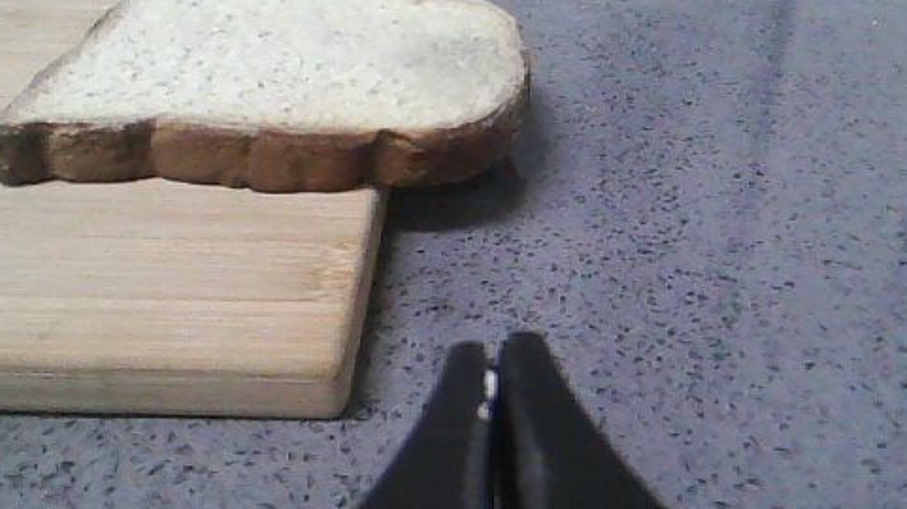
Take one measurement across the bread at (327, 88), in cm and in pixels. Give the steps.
Actual size ≈ 14.0 cm
Edges: (32, 80), (526, 94)
Apparent size = √((526 - 32)² + (94 - 80)²) = 494 px
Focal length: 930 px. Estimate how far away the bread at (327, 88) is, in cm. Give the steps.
Distance from the camera = focal length · actual size / apparent size = 930 · 14.0 / 494 = 26.4 cm
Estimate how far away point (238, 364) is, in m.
0.194
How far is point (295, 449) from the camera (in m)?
0.195
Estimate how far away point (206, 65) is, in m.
0.277
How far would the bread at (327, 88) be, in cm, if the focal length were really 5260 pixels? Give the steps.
Distance from the camera = focal length · actual size / apparent size = 5260 · 14.0 / 494 = 149.1 cm
